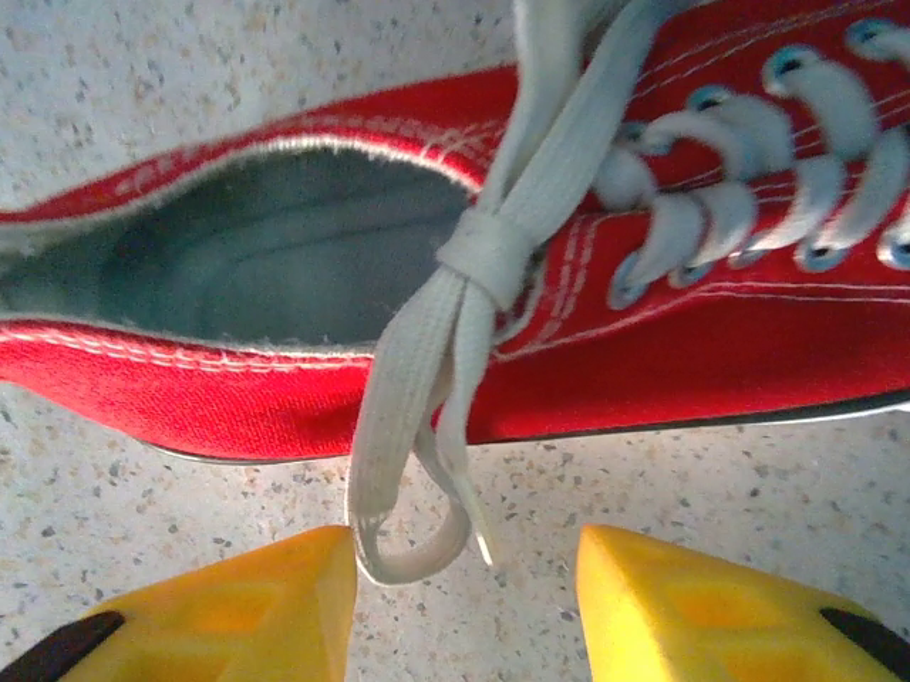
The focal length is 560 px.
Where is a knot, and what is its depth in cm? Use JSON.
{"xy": [491, 256], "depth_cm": 6.7}
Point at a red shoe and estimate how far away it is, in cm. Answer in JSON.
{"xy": [683, 355], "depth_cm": 10.3}
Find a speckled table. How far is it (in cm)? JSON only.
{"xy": [171, 85], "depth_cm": 14.7}
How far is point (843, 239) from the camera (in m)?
0.10
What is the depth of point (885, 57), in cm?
9.1
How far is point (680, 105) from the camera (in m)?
0.09
